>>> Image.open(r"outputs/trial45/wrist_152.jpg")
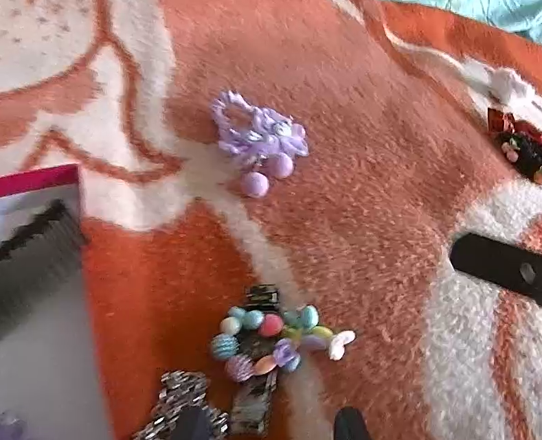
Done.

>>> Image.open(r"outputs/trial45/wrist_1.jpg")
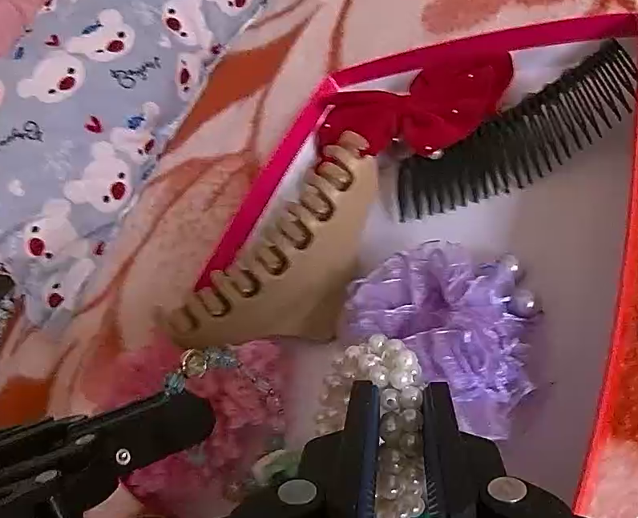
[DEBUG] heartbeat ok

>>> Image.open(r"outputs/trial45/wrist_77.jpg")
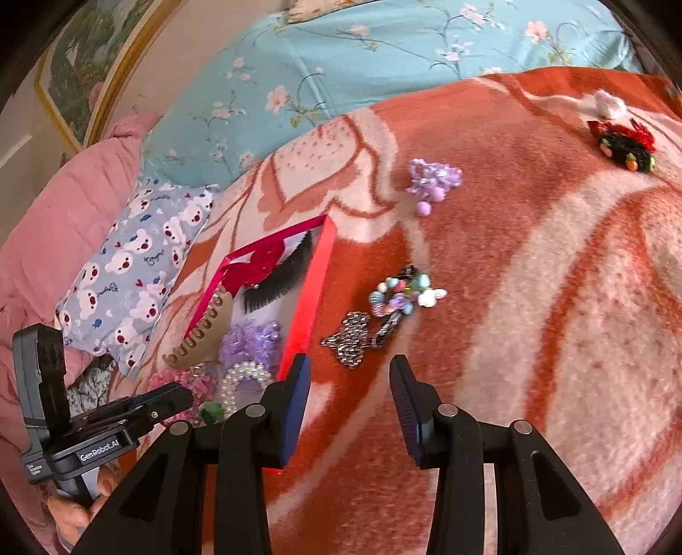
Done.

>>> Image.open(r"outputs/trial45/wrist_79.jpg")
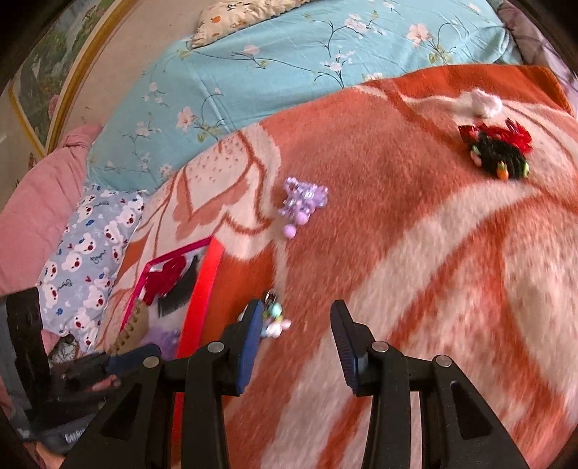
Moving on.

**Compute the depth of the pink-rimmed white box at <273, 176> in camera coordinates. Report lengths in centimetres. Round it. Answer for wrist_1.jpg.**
30

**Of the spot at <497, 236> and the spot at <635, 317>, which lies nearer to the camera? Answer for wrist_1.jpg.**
spot at <635, 317>

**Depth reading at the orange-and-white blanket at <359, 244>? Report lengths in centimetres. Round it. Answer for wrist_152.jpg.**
26

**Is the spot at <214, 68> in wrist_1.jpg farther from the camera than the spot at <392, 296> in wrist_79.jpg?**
yes

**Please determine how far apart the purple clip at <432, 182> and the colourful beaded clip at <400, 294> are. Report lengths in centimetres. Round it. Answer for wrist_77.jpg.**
15

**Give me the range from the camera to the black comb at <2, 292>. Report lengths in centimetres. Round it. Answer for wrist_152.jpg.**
18

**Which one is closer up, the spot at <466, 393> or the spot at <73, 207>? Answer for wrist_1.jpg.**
spot at <466, 393>

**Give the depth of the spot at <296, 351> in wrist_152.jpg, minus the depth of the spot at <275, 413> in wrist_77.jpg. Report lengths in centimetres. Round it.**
13

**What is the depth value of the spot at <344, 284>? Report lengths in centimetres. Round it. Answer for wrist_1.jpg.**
23

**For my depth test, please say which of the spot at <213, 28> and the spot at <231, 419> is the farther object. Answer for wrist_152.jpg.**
spot at <213, 28>

